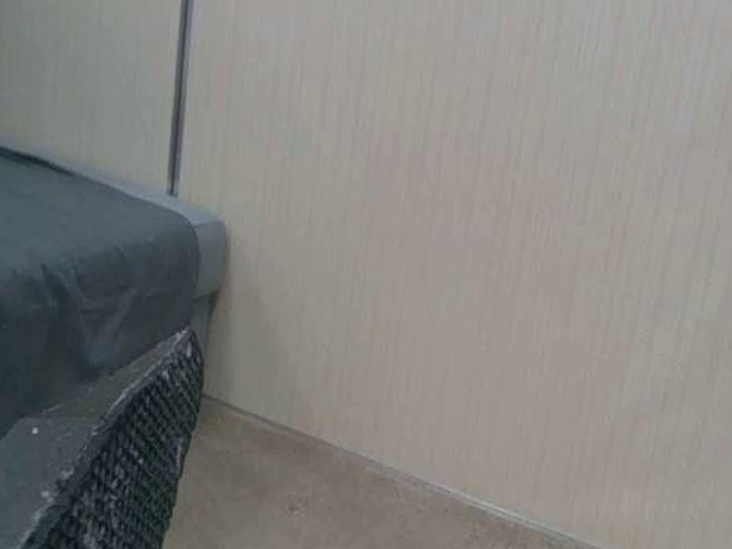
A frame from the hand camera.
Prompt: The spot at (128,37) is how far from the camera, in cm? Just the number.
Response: 137.7

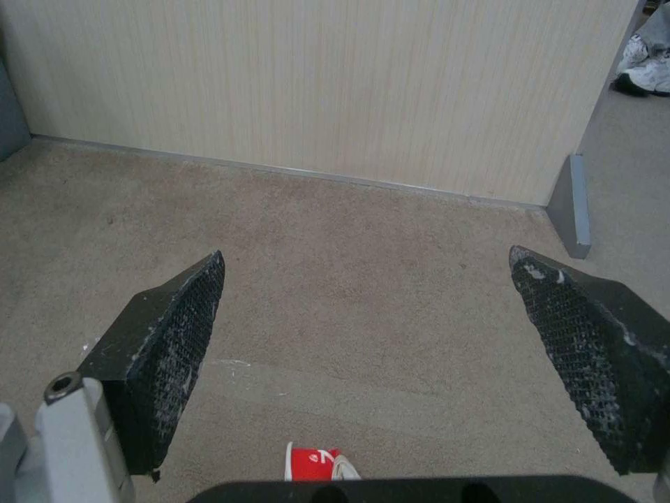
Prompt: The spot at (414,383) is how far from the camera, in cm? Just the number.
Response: 46.1

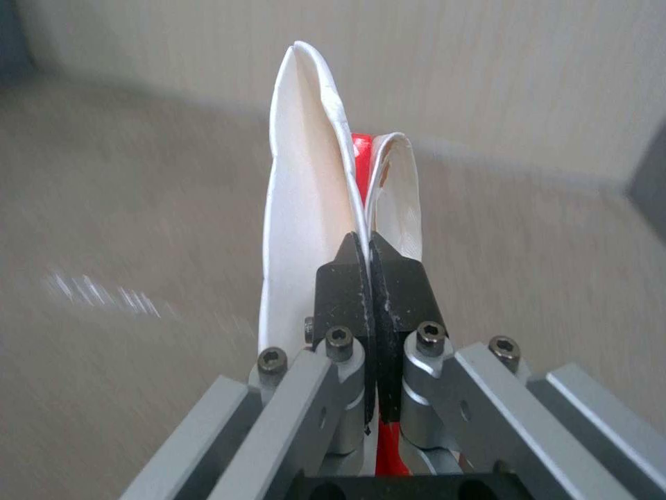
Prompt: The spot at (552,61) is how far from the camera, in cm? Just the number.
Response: 53.6

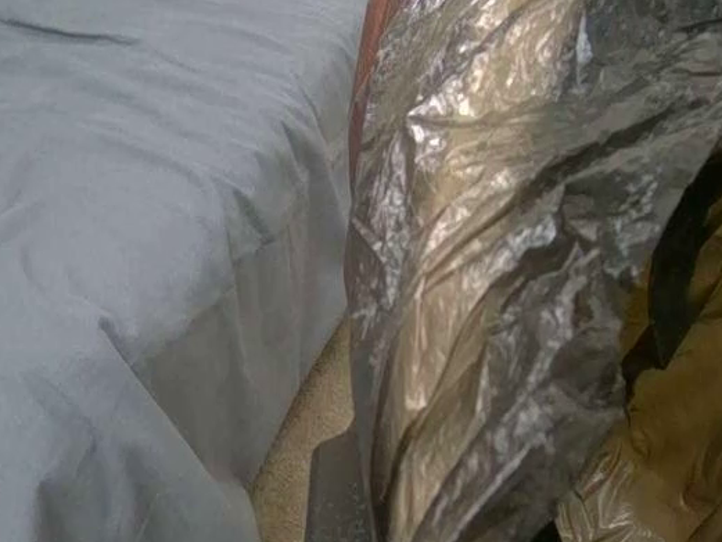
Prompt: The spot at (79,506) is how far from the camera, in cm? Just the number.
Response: 34.0

